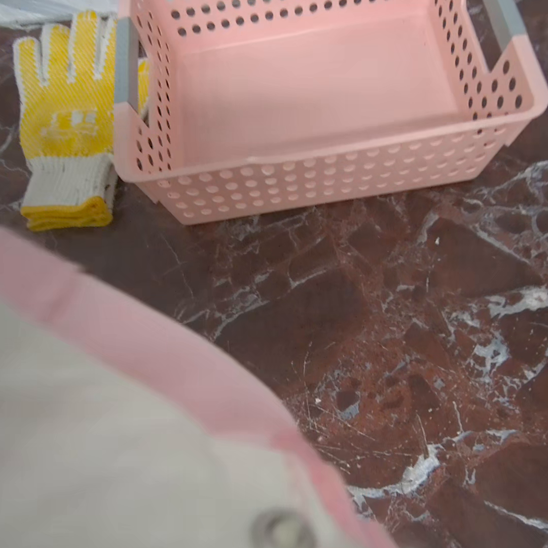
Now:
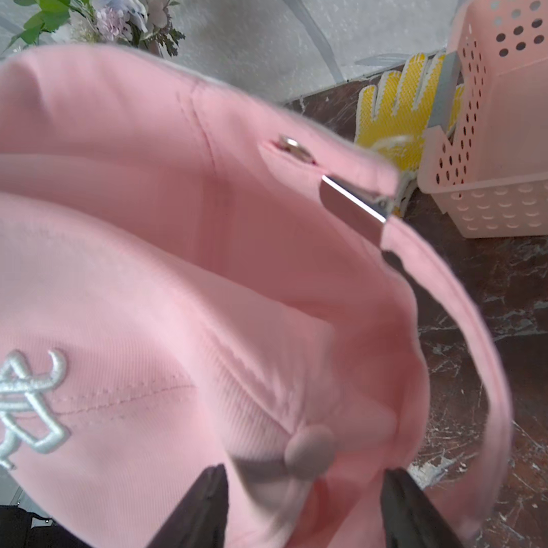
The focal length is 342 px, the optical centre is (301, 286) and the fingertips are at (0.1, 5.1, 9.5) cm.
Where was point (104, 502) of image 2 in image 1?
out of view
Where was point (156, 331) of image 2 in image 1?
out of view
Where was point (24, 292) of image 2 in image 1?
out of view
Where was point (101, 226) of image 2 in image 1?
out of view
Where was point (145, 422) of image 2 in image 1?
out of view
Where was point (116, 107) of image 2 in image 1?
out of view
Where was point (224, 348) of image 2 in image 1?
out of view
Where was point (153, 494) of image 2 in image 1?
out of view
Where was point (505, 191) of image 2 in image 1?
[209, 177]
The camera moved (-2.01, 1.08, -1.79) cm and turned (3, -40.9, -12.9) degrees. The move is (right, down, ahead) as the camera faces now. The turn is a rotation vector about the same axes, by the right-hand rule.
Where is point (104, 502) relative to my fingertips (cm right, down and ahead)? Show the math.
Same point in image 1: out of view, so can't triangulate
Estimated depth ≈ 14.0 cm
Right of the camera ≈ -8.1 cm
Down from the camera ≈ 8.3 cm
From the fingertips = (right, down, depth) - fingertips = (-8.1, 8.3, 14.0) - (0.1, 5.1, 9.5) = (-8.2, 3.2, 4.5) cm
Between the fingers? no
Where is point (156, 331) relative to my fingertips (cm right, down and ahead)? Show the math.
Same point in image 1: out of view, so can't triangulate
Estimated depth ≈ 11.5 cm
Right of the camera = (x - centre x) · depth / focal length = (156 - 301) · 11.5 / 342 = -4.9 cm
Down from the camera = (y - centre y) · depth / focal length = (331 - 286) · 11.5 / 342 = 1.5 cm
From the fingertips = (right, down, depth) - fingertips = (-4.9, 1.5, 11.5) - (0.1, 5.1, 9.5) = (-5.0, -3.6, 2.0) cm
Between the fingers? no
